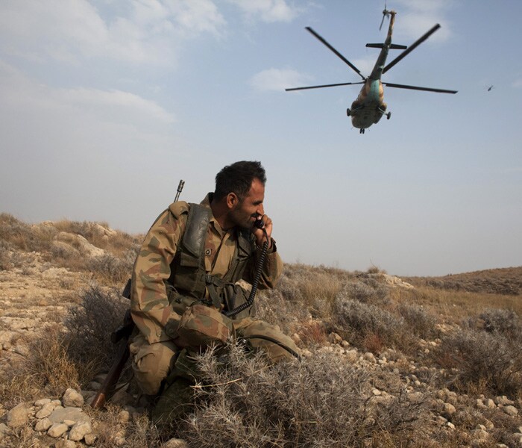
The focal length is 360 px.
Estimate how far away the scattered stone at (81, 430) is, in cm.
225.2
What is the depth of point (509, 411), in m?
3.268
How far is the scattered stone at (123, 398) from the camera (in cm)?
278.7
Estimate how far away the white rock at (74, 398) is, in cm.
257.0
